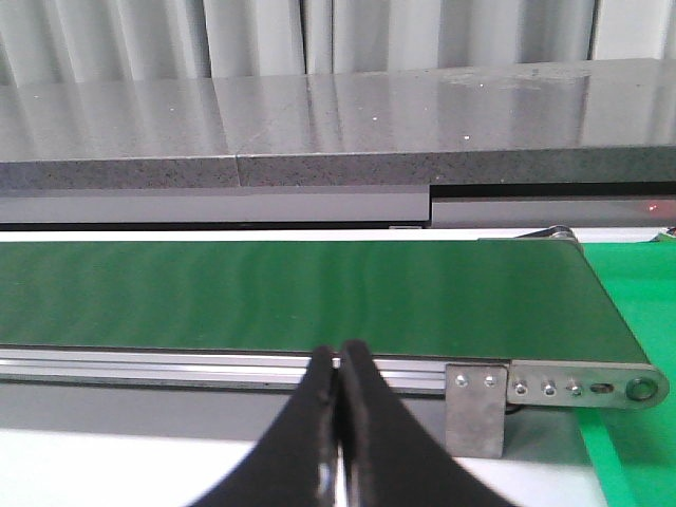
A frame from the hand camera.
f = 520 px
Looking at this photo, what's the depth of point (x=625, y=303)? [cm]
44.9
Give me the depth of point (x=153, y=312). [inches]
14.3
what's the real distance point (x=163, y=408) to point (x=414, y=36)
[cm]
95.7
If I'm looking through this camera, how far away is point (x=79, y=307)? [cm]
37.6
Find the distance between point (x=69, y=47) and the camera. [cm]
124.1
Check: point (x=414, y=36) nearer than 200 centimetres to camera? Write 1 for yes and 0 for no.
1
